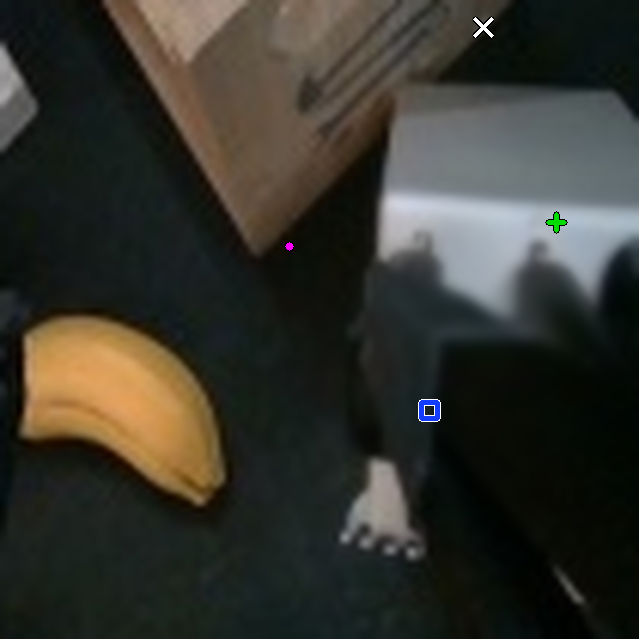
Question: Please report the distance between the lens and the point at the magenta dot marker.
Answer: ~366 millimetres

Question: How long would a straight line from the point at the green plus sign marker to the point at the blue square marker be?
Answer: ~105 millimetres

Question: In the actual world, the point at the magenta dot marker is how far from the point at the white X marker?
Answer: ~96 millimetres

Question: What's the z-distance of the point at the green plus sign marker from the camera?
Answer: ~223 millimetres

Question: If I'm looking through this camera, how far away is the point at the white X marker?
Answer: ~370 millimetres

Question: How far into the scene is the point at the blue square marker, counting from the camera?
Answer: ~128 millimetres

